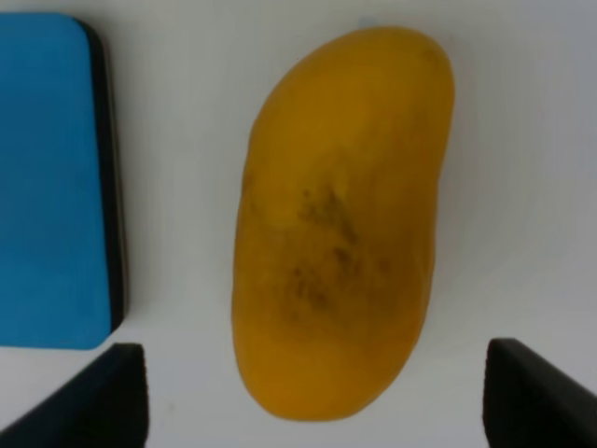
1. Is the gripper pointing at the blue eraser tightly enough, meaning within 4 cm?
No.
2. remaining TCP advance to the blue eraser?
7.6 cm.
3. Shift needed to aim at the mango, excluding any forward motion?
Right by 0.5 cm, then up by 1.1 cm.
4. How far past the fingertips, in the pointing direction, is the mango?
3.6 cm.
